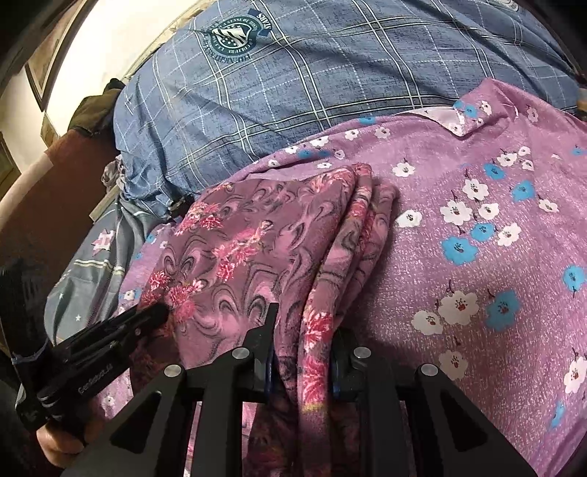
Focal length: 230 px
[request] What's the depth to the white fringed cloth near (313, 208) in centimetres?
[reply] I don't see the white fringed cloth anywhere in the frame.
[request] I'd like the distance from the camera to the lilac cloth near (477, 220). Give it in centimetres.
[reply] It's roughly 12.4 cm from the lens.
